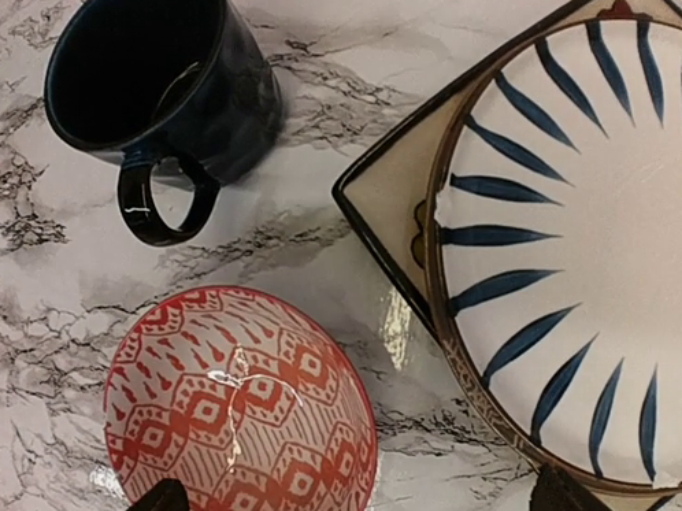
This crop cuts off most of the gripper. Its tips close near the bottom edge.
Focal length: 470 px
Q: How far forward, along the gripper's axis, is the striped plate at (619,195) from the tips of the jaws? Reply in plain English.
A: 10.7 cm forward.
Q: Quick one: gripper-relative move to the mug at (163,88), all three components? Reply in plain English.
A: Travel 10.4 cm to the left, 7.3 cm up and 19.4 cm forward.
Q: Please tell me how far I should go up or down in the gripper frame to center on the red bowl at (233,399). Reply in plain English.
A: For the arm to point straight at the red bowl at (233,399), its up/down shift in gripper coordinates is 6.3 cm down.
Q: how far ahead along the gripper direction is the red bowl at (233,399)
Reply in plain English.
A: Close to 10.4 cm.
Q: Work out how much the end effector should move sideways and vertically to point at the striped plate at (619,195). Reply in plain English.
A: The move is 11.1 cm to the right and 3.8 cm up.
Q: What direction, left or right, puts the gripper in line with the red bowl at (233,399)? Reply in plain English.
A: Easy: left.
